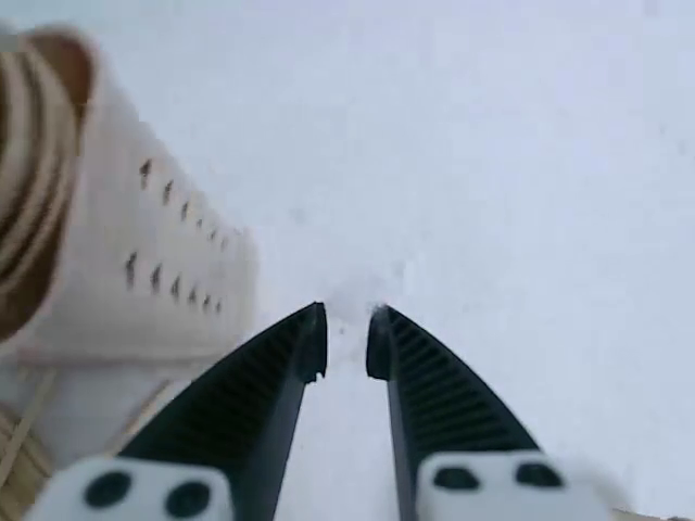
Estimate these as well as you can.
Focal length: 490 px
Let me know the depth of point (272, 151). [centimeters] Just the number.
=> 27.6
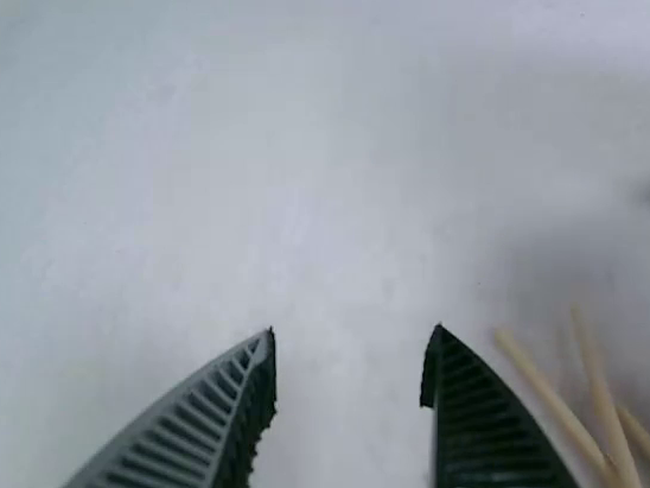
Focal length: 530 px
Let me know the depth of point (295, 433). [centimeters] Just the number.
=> 20.0
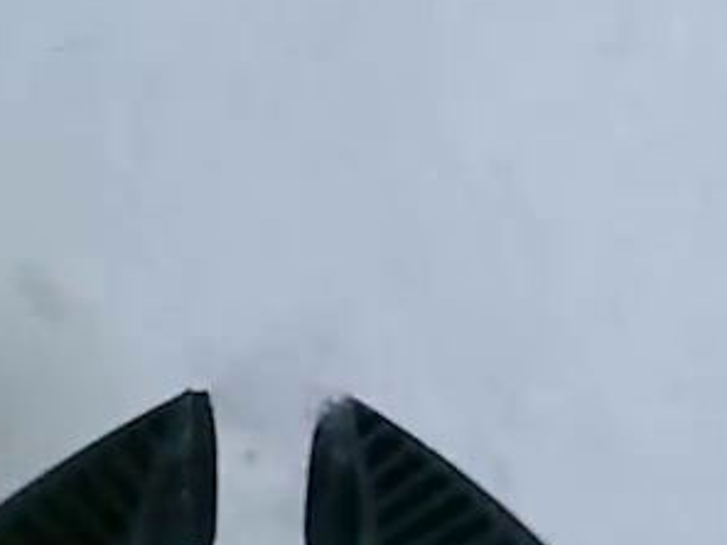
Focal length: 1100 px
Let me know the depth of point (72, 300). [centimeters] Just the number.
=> 24.5
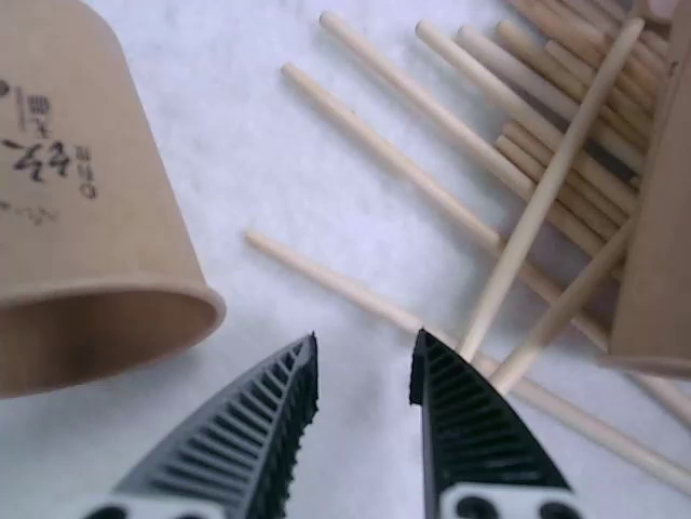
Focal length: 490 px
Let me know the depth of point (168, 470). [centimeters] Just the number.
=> 8.1
